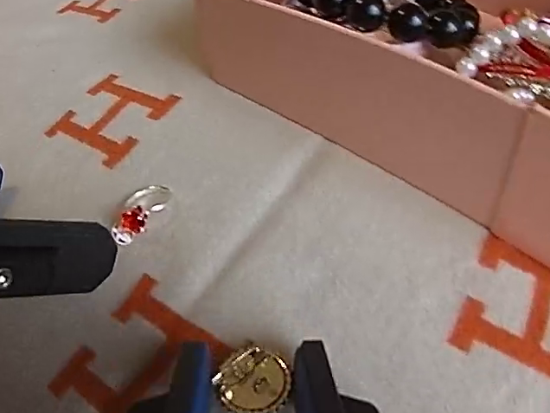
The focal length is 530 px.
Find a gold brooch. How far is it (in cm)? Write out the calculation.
Position in the image: (251, 381)
Edges: (227, 409), (280, 356)
Apparent span = sqrt((280 - 227)^2 + (409 - 356)^2) = 75 px
Actual span: about 1.8 cm
Distance = focal length * actual span / apparent span = 530 * 1.8 / 75 = 12.7 cm
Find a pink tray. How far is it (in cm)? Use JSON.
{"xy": [520, 171], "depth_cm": 12.8}
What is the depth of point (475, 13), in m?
0.20
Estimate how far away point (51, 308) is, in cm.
15.2
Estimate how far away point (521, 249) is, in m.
0.14
